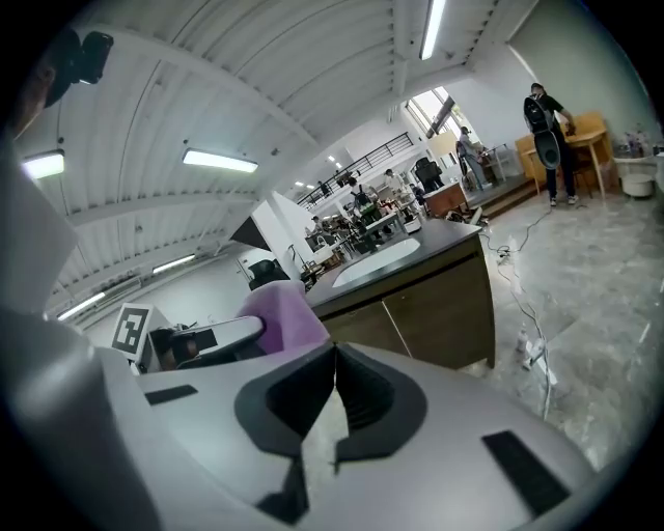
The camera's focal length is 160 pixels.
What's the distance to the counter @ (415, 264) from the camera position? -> approx. 49.0 cm
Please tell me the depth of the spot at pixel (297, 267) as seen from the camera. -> approx. 446.1 cm
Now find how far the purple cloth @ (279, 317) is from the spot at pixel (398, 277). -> approx. 44.7 cm
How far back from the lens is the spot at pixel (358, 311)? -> approx. 61.1 cm
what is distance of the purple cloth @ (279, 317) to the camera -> approx. 17.9 cm
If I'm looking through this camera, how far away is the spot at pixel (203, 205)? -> approx. 255.8 cm
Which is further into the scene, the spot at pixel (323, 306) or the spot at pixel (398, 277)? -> the spot at pixel (323, 306)
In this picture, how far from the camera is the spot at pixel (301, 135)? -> approx. 221.6 cm
